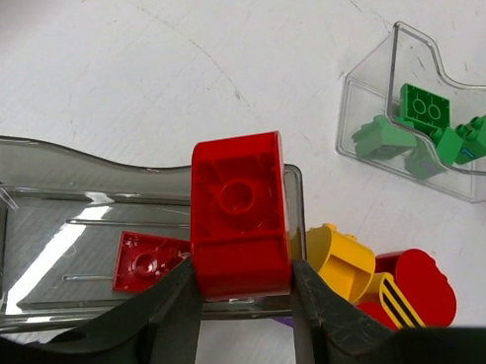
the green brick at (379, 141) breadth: 3.7 centimeters
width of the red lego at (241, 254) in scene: 3.2 centimeters
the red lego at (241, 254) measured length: 5.7 centimeters
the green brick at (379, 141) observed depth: 28.4 centimeters
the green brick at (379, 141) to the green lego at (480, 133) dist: 10.7 centimeters
